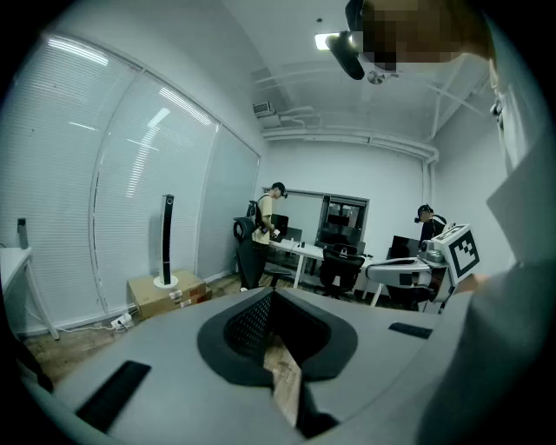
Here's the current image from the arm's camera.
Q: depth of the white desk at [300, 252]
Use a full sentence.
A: In this image, the depth of the white desk at [300, 252] is roughly 1.85 meters.
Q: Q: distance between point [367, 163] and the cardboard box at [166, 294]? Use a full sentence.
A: Point [367, 163] and the cardboard box at [166, 294] sit about 3.39 meters from each other.
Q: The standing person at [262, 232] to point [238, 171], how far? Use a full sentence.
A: As the crow flies, the standing person at [262, 232] to point [238, 171] is 1.12 meters.
